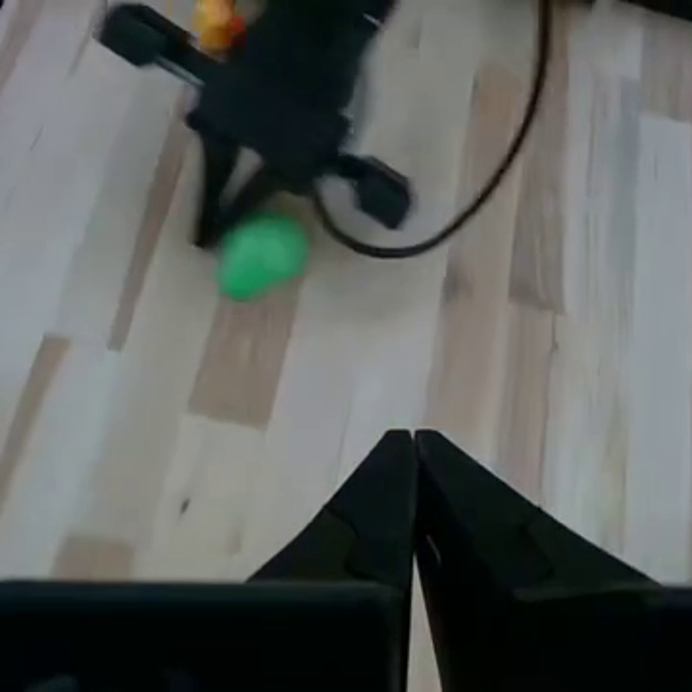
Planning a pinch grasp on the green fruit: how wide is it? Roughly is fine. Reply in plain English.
The physical width of the green fruit comes out to 0.04 metres.
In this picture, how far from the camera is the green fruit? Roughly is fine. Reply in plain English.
The estimated depth of the green fruit from the camera is 0.36 metres.
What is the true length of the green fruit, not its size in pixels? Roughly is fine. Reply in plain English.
The actual length of the green fruit is close to 0.06 metres.
